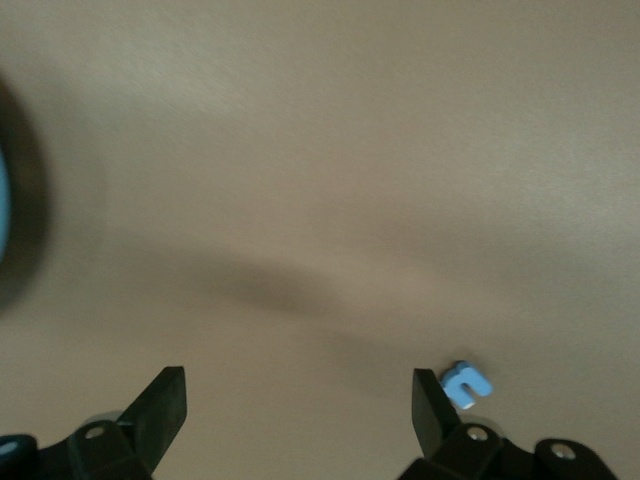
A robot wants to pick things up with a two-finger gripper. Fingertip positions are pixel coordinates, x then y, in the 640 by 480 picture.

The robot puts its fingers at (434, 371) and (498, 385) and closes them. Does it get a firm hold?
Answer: Yes

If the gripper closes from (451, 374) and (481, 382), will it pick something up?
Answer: No

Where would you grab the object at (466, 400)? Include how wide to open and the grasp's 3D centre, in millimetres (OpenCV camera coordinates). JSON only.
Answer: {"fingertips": [[437, 403], [493, 360]], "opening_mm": 45, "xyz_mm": [89, 86, 240]}

